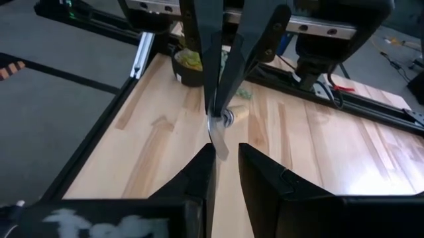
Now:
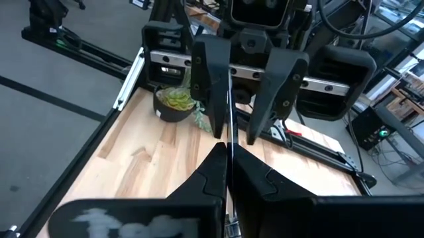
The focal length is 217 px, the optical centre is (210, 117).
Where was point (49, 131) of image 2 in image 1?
[92, 113]
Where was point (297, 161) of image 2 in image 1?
[350, 123]
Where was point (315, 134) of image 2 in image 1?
[371, 90]
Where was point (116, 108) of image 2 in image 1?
[134, 77]
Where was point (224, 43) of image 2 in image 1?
moved
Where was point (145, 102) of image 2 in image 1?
[165, 67]
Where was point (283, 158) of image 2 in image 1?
[331, 120]
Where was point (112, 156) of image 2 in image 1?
[130, 127]
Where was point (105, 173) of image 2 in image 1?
[123, 145]
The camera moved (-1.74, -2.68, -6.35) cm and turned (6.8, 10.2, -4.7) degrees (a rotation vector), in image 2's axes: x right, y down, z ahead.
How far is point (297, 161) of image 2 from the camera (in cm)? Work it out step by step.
In image 1: (350, 123)
Lens distortion: small
With the camera's turn undone = (350, 123) rotated by (-6.8, -10.2, 4.7) degrees = (300, 156)
Disparity in y = 156 - 161 = -5 px, too small to triangulate
Depth ~ 62.7 cm
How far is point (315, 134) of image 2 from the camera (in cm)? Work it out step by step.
In image 1: (371, 90)
Lens distortion: small
With the camera's turn undone = (371, 90) rotated by (-6.8, -10.2, 4.7) degrees = (318, 128)
Disparity in y = 128 - 134 = -6 px, too small to triangulate
Depth ~ 81.2 cm
